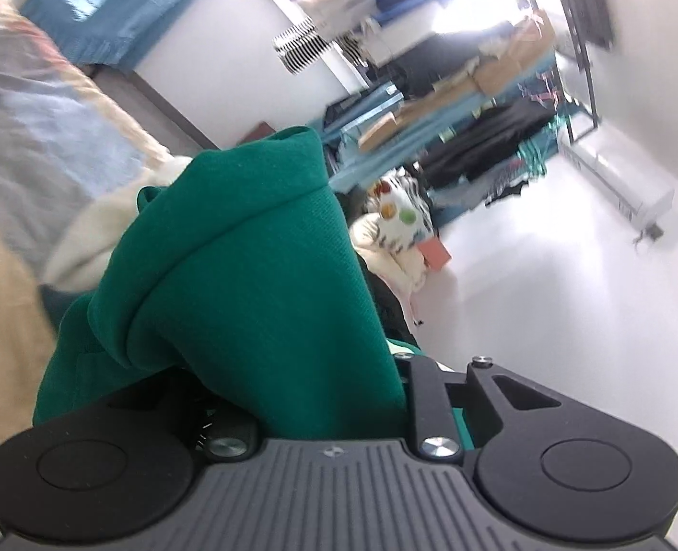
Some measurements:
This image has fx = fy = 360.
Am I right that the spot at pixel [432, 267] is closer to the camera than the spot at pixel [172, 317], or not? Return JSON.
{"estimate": false}
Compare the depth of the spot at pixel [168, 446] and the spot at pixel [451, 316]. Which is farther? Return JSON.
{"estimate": "spot at pixel [451, 316]"}
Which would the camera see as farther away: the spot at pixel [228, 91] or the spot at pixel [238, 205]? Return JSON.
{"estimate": "spot at pixel [228, 91]"}
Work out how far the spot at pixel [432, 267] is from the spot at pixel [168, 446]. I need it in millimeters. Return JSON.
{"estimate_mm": 1959}
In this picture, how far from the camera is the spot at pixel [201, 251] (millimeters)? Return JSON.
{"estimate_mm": 71}
